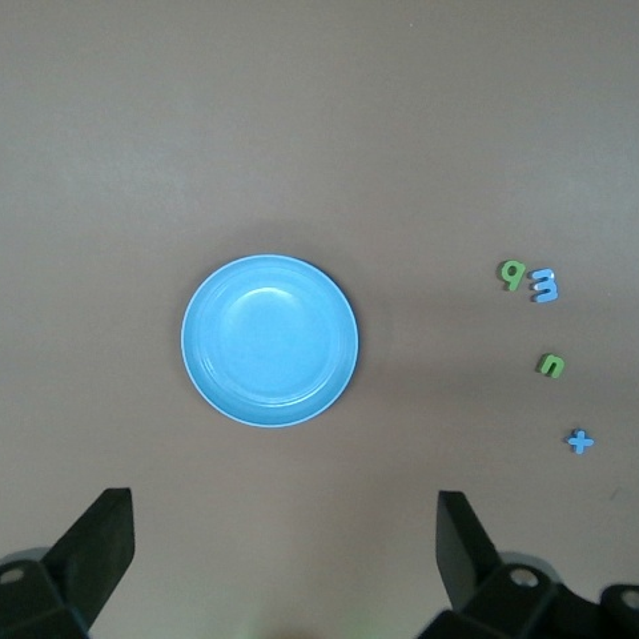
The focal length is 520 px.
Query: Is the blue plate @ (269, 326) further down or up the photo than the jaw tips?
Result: In the photo, the blue plate @ (269, 326) appears further up.
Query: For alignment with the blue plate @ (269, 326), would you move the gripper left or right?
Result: Easy: left.
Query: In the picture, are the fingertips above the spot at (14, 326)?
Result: No.
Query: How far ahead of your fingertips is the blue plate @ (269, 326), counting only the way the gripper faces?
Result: Estimated 17.2 in.
